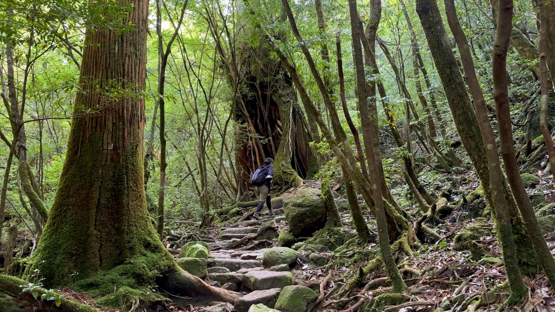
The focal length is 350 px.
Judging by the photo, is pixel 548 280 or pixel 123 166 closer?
pixel 548 280

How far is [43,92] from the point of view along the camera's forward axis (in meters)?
3.93

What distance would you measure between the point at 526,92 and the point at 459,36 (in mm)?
8036

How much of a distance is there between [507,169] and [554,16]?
5.31 feet

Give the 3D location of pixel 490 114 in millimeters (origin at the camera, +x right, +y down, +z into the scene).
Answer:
(5613, -1095, 9227)

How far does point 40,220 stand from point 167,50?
4746 millimetres

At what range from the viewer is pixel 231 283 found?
5.16 meters

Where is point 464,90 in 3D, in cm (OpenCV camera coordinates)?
(179, -63, 336)

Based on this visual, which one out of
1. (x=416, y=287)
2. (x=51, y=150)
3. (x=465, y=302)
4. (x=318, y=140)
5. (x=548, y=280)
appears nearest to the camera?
(x=548, y=280)

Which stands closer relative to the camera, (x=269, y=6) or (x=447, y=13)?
(x=447, y=13)

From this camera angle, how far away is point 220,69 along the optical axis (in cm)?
1348

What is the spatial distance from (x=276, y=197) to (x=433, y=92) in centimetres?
590

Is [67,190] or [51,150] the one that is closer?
[67,190]

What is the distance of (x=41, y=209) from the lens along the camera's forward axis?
5.05m

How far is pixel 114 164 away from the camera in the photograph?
4.37m

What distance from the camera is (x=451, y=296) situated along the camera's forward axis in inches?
123

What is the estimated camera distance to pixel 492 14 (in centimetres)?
750

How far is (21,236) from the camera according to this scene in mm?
10328

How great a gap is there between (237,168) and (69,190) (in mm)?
10310

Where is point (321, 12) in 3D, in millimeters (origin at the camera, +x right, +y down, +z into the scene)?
(889, -2886, 7062)

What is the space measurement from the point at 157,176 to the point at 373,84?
9.42 m

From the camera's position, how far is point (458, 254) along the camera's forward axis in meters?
3.98

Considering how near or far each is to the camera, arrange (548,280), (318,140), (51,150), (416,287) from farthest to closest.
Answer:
(51,150) → (318,140) → (416,287) → (548,280)
